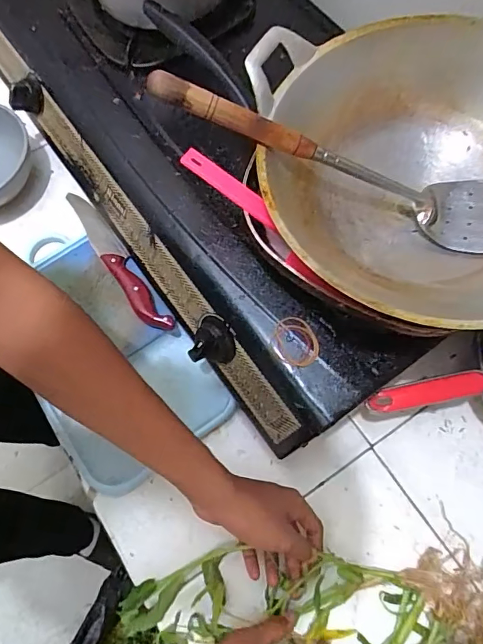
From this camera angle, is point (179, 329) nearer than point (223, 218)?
No

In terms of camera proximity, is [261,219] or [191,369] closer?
[261,219]

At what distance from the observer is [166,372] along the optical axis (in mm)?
555

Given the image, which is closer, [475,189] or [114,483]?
[475,189]

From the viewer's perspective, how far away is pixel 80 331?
33.1cm

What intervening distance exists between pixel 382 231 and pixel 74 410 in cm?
32.7

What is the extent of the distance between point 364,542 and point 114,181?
1.624 feet

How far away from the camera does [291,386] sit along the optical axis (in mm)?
451

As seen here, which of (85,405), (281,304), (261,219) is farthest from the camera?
(281,304)

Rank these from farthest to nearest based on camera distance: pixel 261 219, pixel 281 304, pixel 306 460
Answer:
pixel 306 460
pixel 281 304
pixel 261 219

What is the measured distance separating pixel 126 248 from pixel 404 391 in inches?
14.34

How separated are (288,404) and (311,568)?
164mm

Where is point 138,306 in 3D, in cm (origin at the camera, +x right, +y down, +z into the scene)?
(-12.5, -1.9, 54.2)

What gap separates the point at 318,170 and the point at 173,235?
0.546 feet

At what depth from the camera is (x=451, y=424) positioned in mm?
552

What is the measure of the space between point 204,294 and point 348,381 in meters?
0.172

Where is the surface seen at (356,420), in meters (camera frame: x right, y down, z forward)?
(0.133, 0.114, 0.550)

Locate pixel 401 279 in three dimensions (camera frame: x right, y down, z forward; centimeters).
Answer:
(14.3, -3.9, 42.2)

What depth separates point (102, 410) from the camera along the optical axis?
1.151ft

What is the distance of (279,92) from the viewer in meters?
0.412

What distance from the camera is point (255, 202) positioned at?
0.411 metres

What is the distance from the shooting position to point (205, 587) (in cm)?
48.8

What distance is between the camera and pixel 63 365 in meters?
0.326
